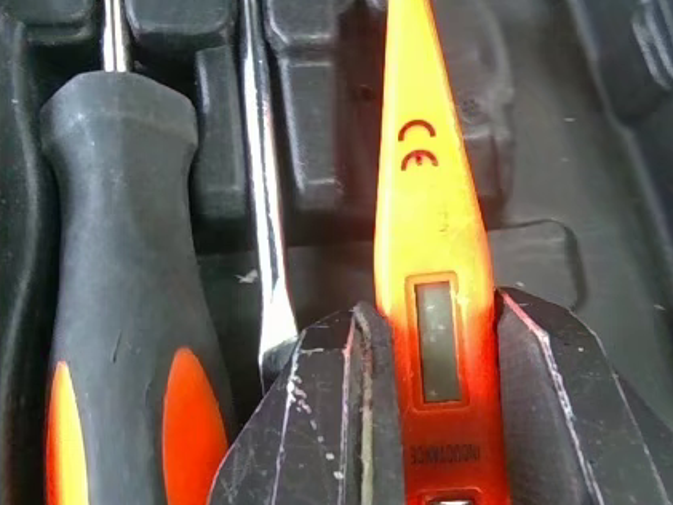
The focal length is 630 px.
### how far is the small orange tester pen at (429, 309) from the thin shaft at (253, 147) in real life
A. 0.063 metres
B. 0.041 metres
B.

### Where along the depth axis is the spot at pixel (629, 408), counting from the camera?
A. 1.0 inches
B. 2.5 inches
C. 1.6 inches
B.

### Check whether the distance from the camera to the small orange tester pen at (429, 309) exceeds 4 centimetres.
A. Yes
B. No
A.

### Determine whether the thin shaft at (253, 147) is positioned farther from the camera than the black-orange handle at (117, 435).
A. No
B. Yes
B.

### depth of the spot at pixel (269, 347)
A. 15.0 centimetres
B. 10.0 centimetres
B.

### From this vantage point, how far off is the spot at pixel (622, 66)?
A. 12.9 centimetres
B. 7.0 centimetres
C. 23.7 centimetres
A.

